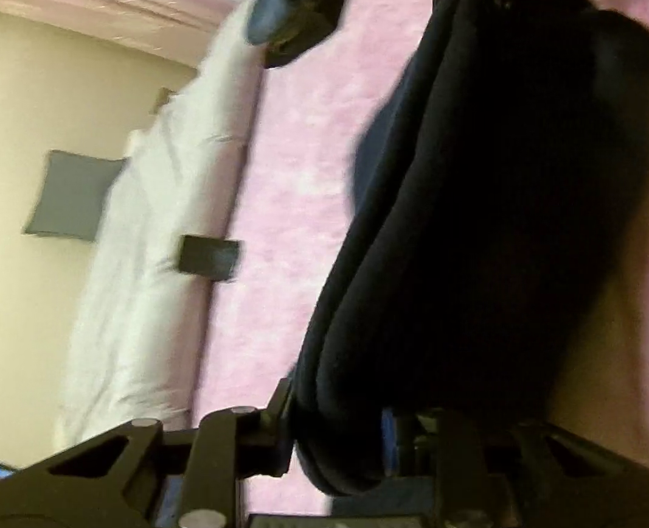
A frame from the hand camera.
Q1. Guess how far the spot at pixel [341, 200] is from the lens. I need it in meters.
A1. 0.512 meters

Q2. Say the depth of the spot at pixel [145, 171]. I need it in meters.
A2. 1.574 meters

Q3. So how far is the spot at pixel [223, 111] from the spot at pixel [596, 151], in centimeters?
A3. 93.3 centimeters

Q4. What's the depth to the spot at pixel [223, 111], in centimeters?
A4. 99.1 centimeters

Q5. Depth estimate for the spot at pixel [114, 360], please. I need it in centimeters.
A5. 128.6 centimeters

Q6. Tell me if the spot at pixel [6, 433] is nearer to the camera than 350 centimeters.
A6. yes

